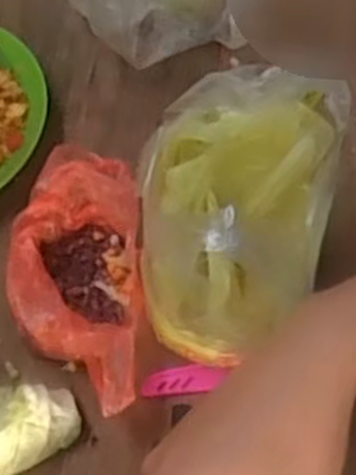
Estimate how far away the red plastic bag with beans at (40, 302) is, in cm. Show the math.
Endpoints: (104, 157), (104, 416)
Physical size ≈ 20.4 cm
Apparent size = 416 - 157 = 259 px
Focal length ≈ 840 px
Depth = focal length * physical size / apparent size = 840 * 20.4 / 259 = 66.2 cm
